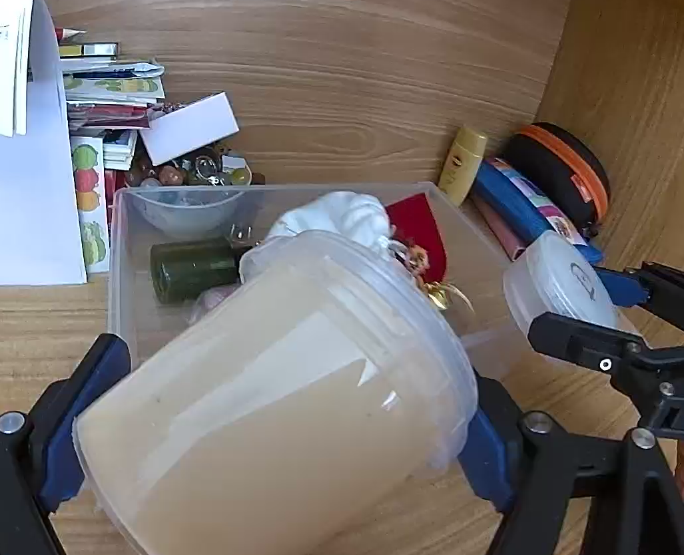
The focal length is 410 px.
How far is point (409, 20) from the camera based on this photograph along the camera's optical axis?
0.354 meters

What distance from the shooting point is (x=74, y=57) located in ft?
0.695

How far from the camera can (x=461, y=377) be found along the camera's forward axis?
8.7 centimetres

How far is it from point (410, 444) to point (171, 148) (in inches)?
10.72

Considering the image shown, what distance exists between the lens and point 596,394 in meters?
0.314

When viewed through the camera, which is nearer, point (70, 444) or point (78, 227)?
point (70, 444)

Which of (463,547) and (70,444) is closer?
(70,444)

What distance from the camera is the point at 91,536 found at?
0.476 feet

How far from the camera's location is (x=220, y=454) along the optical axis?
68mm

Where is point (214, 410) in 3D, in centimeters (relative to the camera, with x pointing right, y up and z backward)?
(-2.3, -2.5, -7.0)

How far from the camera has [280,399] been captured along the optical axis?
0.240 ft

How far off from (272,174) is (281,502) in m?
0.377

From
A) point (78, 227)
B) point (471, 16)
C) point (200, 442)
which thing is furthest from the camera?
point (471, 16)

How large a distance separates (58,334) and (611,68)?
625 mm

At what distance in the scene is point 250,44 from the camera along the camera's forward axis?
312 millimetres

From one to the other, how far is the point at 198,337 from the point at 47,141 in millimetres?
196

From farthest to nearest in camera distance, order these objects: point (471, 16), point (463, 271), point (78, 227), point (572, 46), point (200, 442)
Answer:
point (572, 46) > point (471, 16) > point (463, 271) > point (78, 227) > point (200, 442)

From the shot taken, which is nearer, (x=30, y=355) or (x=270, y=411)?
(x=270, y=411)

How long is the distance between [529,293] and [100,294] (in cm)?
27.2

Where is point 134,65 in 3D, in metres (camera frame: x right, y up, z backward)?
(-0.138, 0.143, -0.225)

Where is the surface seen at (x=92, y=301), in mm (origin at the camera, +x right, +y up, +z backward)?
(-176, -21, -252)

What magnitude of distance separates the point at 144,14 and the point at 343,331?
1.061 feet

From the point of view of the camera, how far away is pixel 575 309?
0.524ft
